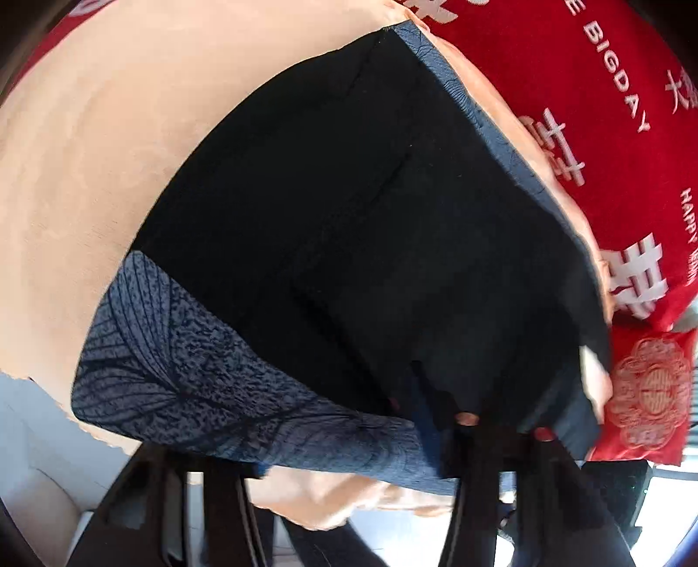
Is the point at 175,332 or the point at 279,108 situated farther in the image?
the point at 279,108

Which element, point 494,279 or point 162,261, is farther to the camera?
point 494,279

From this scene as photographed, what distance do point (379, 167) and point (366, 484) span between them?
0.210m

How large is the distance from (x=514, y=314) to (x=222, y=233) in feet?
0.690

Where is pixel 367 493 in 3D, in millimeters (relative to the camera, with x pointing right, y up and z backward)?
(13, -141, -158)

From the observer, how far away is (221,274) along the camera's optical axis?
0.099 metres

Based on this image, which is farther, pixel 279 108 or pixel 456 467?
pixel 279 108

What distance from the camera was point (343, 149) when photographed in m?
0.134

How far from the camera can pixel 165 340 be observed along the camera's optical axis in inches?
2.88

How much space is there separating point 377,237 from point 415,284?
1.40 inches

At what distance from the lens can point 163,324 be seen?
75 mm

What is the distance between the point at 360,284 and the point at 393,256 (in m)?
0.027

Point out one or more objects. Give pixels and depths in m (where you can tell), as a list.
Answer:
- red embroidered pouch [650, 393]
- black pants [371, 227]: 0.142 m
- peach cloth [87, 153]
- blue patterned mat [183, 371]: 0.074 m

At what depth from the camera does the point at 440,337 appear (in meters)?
0.159

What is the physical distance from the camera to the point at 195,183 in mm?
94

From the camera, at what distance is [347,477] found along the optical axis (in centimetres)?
15.6

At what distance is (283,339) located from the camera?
0.113 metres

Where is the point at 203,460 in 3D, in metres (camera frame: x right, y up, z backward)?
(-0.044, -0.049, -0.062)
